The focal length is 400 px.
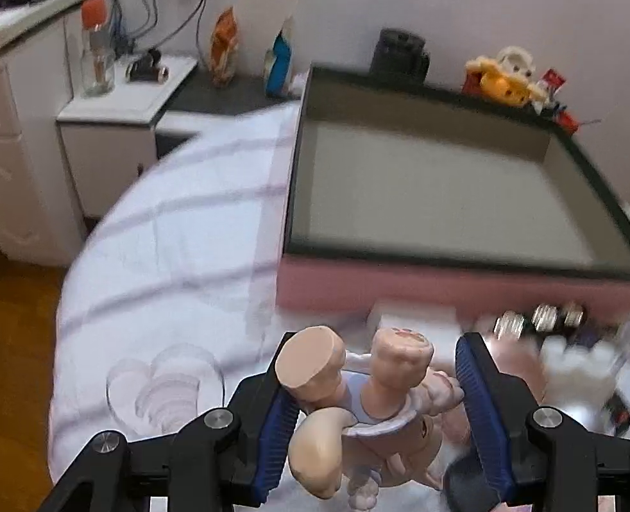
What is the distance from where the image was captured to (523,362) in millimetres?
168

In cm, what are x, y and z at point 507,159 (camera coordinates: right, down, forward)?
(20.6, -10.5, 38.3)

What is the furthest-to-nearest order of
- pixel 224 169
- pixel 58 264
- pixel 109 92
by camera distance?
pixel 58 264, pixel 109 92, pixel 224 169

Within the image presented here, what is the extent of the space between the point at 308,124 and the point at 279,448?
1.085ft

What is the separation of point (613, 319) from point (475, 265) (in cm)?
16.2

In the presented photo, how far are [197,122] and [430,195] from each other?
0.764 m

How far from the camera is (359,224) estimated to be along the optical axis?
0.929ft

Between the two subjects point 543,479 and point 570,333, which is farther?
point 570,333

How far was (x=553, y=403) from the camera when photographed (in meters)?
0.157

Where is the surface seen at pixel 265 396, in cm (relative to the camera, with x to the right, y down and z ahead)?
(-1.2, 3.3, 8.9)

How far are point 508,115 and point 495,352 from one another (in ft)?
0.991

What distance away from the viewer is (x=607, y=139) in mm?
1185

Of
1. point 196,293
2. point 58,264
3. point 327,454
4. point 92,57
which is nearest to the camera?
point 327,454

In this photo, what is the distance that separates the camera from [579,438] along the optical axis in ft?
0.197

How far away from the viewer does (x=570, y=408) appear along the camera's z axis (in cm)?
15.1

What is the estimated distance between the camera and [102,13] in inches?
29.00

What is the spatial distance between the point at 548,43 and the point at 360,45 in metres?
0.611

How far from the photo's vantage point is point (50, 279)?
1020 mm

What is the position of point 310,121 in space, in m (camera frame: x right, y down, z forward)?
(-0.007, -0.130, 0.370)

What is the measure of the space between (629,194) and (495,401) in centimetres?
191.6

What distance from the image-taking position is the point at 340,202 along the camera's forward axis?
29.6cm

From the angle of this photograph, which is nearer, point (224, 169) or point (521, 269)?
point (521, 269)

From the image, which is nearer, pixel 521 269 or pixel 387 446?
pixel 387 446
